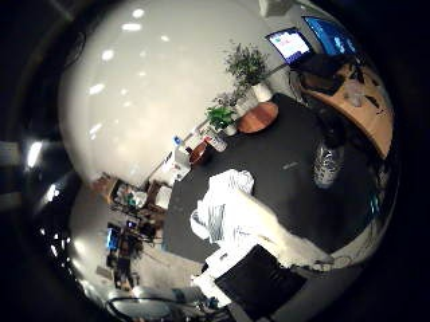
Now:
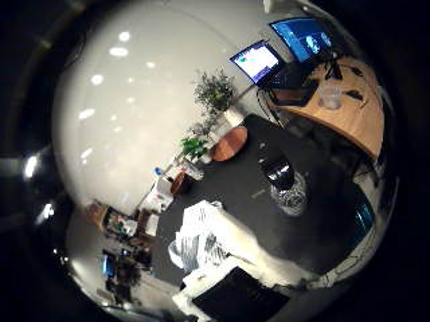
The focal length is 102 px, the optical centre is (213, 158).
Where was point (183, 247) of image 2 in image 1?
[210, 215]
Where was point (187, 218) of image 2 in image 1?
[213, 185]
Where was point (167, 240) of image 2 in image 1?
[184, 210]
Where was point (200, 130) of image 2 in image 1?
[228, 101]
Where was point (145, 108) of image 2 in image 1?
[168, 74]
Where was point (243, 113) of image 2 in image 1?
[271, 91]
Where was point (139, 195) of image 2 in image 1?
[150, 166]
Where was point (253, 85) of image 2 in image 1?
[285, 65]
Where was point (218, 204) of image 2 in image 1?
[247, 174]
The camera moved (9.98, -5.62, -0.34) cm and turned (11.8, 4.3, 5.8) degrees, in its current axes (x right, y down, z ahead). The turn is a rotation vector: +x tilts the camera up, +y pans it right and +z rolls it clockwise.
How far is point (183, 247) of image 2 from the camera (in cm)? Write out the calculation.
Match in image 1: (210, 215)
Lens distortion: too large to triangulate
Depth by eye ≈ 29.4 cm
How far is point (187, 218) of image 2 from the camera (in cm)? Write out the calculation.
Match in image 1: (213, 185)
Lens distortion: too large to triangulate
Depth by eye ≈ 39.5 cm
